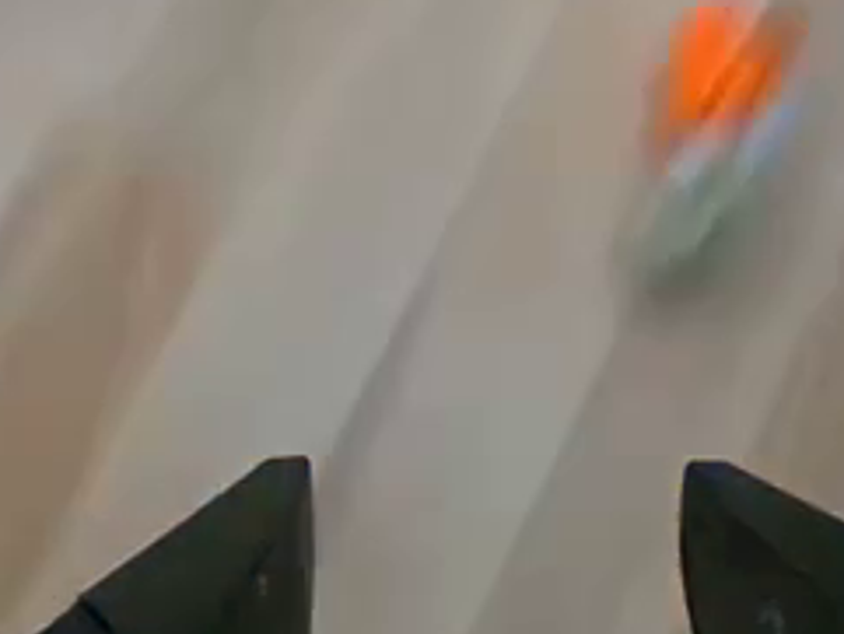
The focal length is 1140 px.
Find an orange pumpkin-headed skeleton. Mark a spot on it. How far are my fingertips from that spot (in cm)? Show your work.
Where the fingertips would meet: pixel (504, 510), depth ≈ 11.0 cm
Orange pumpkin-headed skeleton: pixel (726, 71), depth ≈ 26.7 cm
Ahead = object depth - fingertip depth = 26.7 - 11.0 = 15.7 cm
Right of the fingertips ≈ 6.7 cm
Down from the fingertips ≈ -7.6 cm
Total distance = √(ahead² + right² + down²) = √(15.7² + 6.7² + (-7.6)²) = 18.7 cm
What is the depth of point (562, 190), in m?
0.27
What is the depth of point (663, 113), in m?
0.28
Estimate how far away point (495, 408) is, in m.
0.26
